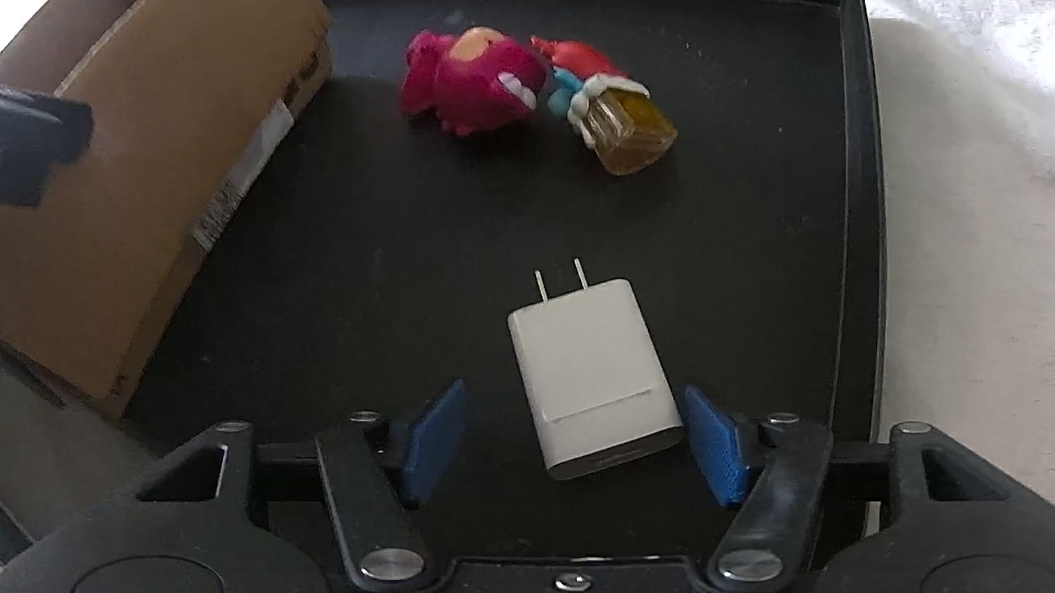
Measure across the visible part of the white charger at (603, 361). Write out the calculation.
Real size ≈ 3.2 cm
Opposite edges: (524, 388), (653, 345)
Size in pixels = √((653 − 524)² + (388 − 345)²) = 136 px
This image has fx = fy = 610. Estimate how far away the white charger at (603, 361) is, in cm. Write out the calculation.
Distance = focal length × real size ÷ size in pixels = 610 × 3.2 ÷ 136 = 14.4 cm
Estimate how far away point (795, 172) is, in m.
0.198
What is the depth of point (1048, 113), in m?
0.198
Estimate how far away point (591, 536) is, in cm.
14.1
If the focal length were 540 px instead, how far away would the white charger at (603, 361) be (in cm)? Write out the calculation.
Distance = focal length × real size ÷ size in pixels = 540 × 3.2 ÷ 136 = 12.7 cm
